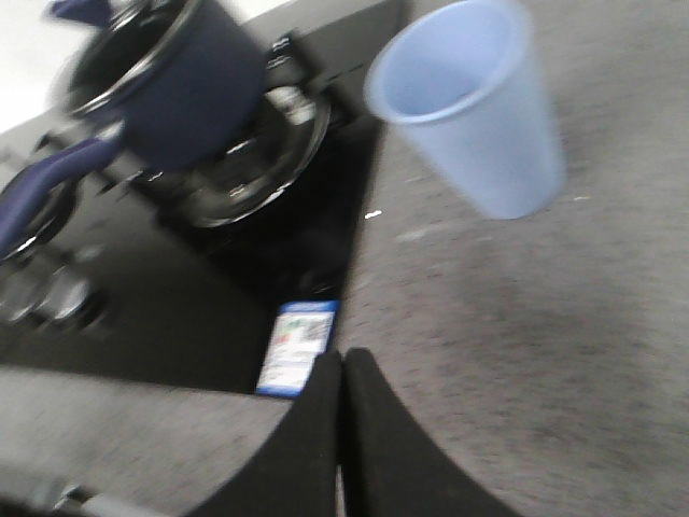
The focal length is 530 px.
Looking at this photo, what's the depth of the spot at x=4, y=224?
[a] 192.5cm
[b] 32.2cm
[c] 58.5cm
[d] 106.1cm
b
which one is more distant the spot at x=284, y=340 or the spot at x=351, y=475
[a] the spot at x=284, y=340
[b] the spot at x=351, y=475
a
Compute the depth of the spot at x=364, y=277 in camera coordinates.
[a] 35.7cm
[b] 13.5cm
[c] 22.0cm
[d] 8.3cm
a
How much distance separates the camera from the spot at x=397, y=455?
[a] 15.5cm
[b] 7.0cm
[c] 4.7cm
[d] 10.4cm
b
